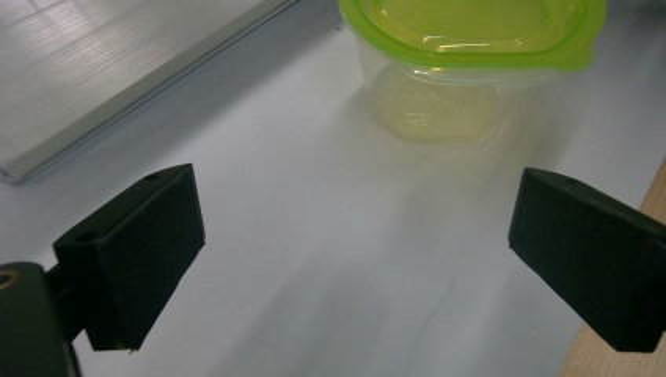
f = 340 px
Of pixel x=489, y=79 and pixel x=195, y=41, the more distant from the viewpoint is pixel x=195, y=41.
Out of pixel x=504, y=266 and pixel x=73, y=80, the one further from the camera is pixel x=73, y=80.
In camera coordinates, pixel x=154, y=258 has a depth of 7.7 cm.
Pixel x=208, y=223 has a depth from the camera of 15.7 cm.
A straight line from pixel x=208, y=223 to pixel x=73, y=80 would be 12.5 cm long.
